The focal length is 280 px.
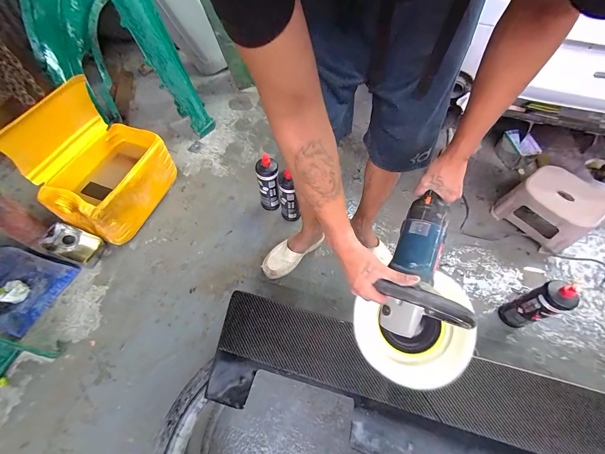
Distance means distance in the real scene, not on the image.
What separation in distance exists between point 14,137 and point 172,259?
1.856ft

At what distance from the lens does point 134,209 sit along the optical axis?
103.1cm

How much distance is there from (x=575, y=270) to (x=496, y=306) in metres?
0.379

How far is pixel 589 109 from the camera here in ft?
3.631

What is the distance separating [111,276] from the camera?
3.359 ft

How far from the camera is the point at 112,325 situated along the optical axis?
0.951 meters

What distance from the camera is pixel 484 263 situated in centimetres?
106.9

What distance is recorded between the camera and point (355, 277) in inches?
18.91

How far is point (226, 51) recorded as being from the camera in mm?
1468

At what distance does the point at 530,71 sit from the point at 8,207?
1.373 meters

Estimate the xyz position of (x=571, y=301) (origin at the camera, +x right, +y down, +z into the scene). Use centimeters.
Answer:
(72.9, 20.2, 75.9)

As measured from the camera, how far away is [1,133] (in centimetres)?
75.3

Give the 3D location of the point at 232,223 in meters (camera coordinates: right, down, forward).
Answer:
(-0.290, -0.013, 1.151)

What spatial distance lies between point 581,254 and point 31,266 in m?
2.111

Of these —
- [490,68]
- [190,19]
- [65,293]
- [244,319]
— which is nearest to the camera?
[490,68]

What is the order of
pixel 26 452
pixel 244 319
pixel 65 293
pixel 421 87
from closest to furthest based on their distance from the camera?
1. pixel 421 87
2. pixel 244 319
3. pixel 26 452
4. pixel 65 293

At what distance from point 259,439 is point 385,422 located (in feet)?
1.340

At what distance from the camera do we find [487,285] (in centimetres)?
102.3

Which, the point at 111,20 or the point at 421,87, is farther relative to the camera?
the point at 111,20

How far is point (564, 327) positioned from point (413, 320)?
2.663 feet

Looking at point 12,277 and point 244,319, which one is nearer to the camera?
point 244,319

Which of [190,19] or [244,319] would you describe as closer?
[244,319]

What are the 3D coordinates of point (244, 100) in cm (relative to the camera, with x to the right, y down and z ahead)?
(-33.1, -71.5, 158.8)
